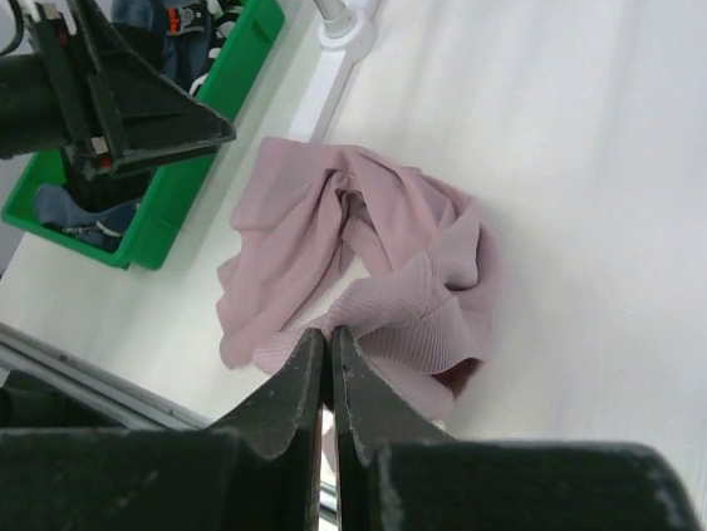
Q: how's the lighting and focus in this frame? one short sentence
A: Lighting is bright and fairly even, but the image is slightly soft.
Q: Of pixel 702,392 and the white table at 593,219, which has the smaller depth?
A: pixel 702,392
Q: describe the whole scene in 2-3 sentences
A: A wrist camera looks down at a white work surface, with dark gripper fingers at the bottom of the frame touching or holding a crumpled dusty-pink garment that has a ribbed section. A green bin holding dark and blue fabric items sits at the upper left, with part of another black robot arm or gripper reaching in over it. A white stand base is at the top and a metal rail runs along the lower left.
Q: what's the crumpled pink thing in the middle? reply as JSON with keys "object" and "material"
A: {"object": "garment with a ribbed section", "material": "fabric"}
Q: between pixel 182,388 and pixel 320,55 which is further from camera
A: pixel 320,55
